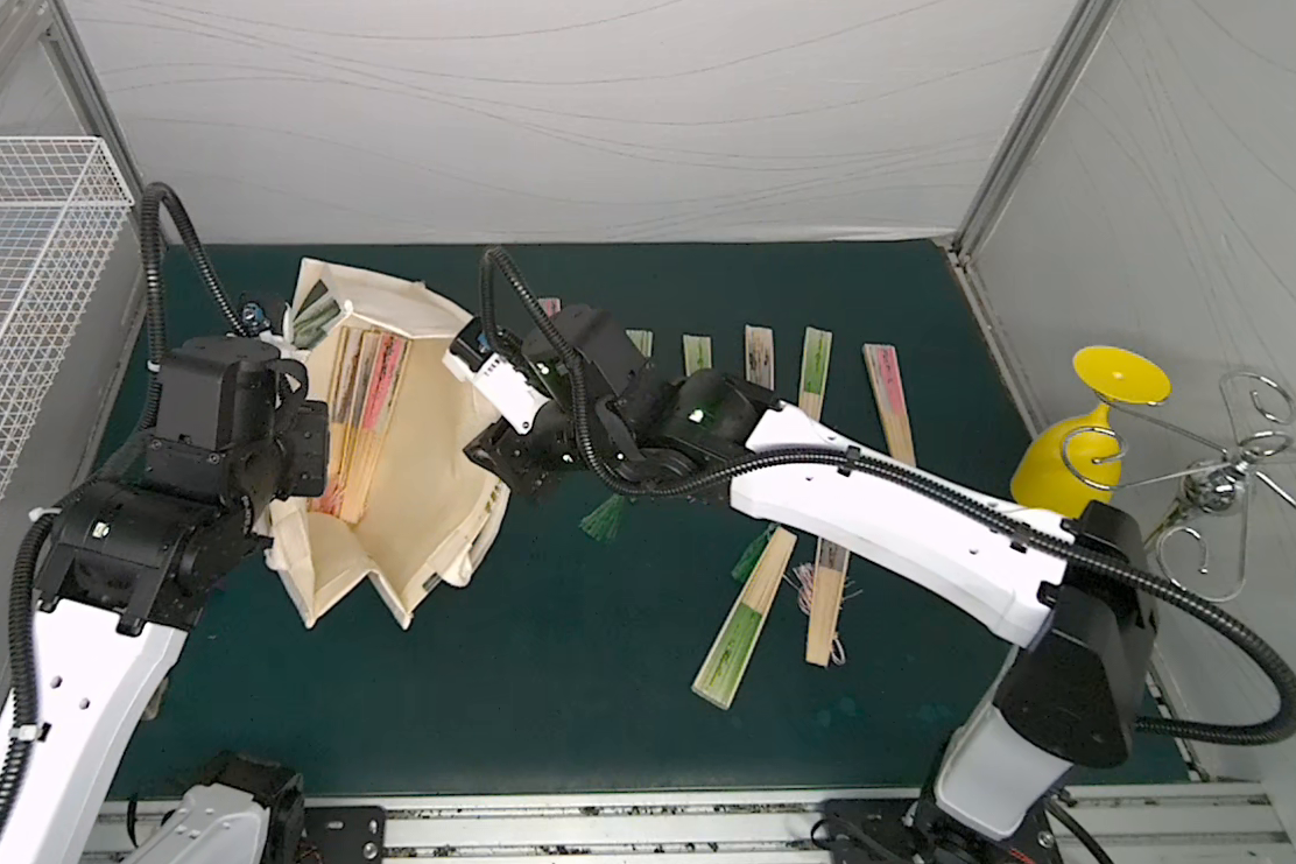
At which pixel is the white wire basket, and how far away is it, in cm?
(2, 251), 79.2 cm
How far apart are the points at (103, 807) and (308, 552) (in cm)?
28.4
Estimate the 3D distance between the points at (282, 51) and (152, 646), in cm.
77.9
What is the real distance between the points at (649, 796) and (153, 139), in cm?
97.4
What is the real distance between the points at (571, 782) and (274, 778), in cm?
27.9
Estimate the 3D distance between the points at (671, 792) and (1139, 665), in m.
0.450
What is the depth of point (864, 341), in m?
1.123
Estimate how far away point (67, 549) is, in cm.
44.4
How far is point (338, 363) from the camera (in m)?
0.917
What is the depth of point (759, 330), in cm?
112.9
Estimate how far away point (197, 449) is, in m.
0.489
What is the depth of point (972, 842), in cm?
64.7
